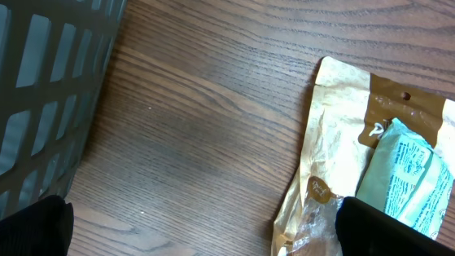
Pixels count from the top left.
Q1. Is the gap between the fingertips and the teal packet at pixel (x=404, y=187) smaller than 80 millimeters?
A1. No

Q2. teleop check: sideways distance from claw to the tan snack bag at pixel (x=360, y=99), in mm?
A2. 135 millimeters to the right, more or less.

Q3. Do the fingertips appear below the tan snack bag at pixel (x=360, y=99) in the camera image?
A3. Yes.

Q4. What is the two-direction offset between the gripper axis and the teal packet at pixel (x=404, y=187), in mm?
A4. Shift 155 millimeters to the right and 59 millimeters down.

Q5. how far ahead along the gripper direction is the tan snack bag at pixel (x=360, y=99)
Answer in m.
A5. About 0.129 meters along the axis.

